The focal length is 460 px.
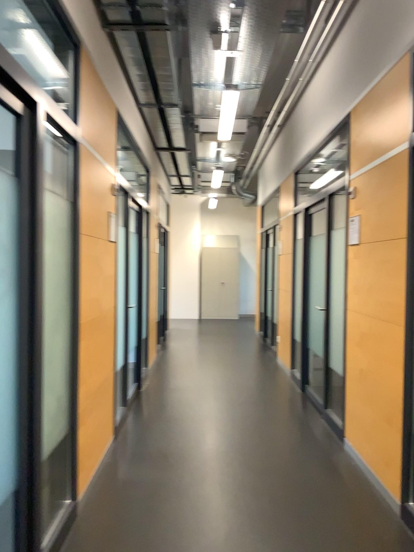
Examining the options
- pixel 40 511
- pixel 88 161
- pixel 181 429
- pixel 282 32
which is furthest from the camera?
pixel 181 429

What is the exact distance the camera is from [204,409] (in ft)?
14.7

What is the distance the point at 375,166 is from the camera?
2.98 metres

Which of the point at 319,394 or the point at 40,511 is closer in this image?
the point at 40,511

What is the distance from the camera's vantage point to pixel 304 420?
13.8ft

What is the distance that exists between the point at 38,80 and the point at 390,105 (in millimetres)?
2130

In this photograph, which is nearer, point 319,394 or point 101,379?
point 101,379

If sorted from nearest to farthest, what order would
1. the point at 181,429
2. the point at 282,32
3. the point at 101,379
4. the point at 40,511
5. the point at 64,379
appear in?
the point at 40,511 < the point at 64,379 < the point at 101,379 < the point at 282,32 < the point at 181,429

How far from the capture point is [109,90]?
3.20 m

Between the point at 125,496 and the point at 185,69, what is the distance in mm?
3476

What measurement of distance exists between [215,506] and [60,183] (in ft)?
6.60

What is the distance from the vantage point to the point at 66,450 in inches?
99.9

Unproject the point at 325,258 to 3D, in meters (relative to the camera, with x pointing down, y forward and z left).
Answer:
(-0.15, 4.32, -1.10)

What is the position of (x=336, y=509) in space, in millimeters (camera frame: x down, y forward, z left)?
(1364, 2688, -748)

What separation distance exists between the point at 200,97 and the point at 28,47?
2312mm

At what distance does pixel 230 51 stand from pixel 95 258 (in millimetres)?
2189

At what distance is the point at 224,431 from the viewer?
391 cm

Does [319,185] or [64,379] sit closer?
[64,379]

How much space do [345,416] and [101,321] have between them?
72.6 inches

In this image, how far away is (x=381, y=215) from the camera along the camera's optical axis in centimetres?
292

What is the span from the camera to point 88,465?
116 inches

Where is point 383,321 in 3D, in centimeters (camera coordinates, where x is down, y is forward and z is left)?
(29, 287, -109)

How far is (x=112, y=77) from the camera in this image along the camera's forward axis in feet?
10.6
